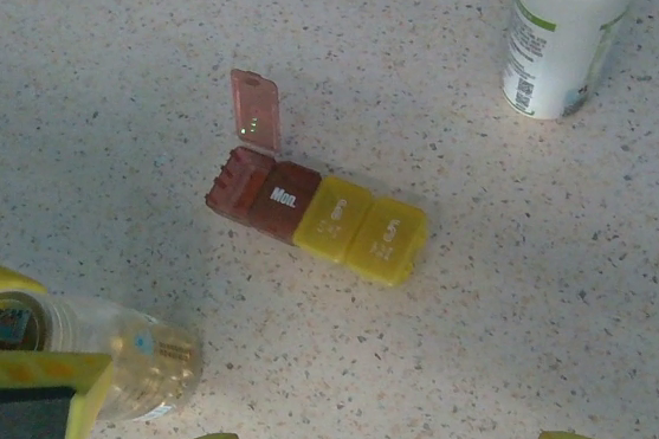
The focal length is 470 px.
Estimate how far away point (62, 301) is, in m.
0.17
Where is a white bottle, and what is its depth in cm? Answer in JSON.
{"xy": [561, 36], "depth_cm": 19.4}
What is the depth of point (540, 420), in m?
0.21
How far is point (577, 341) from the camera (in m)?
0.22
